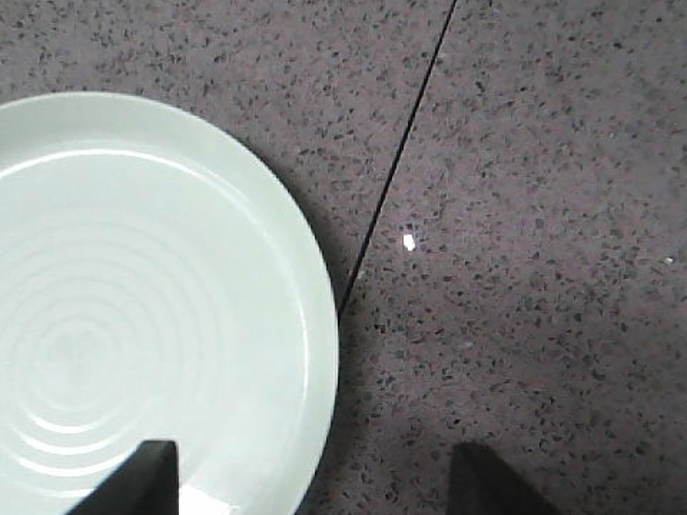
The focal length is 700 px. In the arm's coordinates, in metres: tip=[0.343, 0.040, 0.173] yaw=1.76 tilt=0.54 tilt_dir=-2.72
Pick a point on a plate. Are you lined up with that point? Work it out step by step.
Plate: pixel (76, 339)
Where the gripper would land: (349, 460)
Error right in the image ≈ -0.093 m
Error up in the image ≈ 0.037 m
Image right, in the arm's axes = (cos(yaw), sin(yaw)) = (cos(1.76), sin(1.76)) = (-0.188, 0.982)
Image up, in the arm's axes = (-sin(yaw), cos(yaw)) = (-0.982, -0.188)
Move = error right × image right + error up × image up = -0.093 × (-0.188, 0.982) + 0.037 × (-0.982, -0.188) = (-0.019, -0.098) m
Goal = tip + move = (0.343, 0.040) + (-0.019, -0.098) = (0.324, -0.058) m
Length of the move = √((-0.019)² + (-0.098)²) = 0.100 m
Lined up (within 0.02 m)? 0.100 ≥ 0.02, so no
